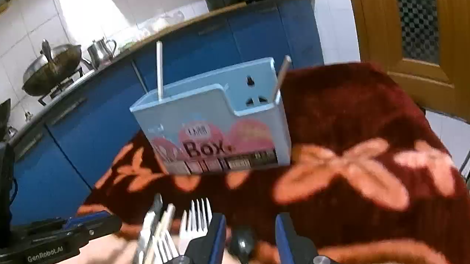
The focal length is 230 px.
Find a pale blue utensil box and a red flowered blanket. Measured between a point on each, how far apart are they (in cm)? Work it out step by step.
Pale blue utensil box: pixel (214, 121), depth ≈ 24.3 cm
Red flowered blanket: pixel (372, 186), depth ≈ 19.7 cm
Offset in the image plane ≈ 17.2 cm
Depth offset = 24.3 - 19.7 = 4.6 cm
Distance = √(offset in the image plane² + depth offset²) = √(17.2² + 4.6²) = 17.8 cm
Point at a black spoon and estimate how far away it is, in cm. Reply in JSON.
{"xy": [241, 246], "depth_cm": 18.9}
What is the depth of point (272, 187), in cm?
24.1
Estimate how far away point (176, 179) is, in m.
0.304
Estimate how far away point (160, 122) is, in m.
0.258
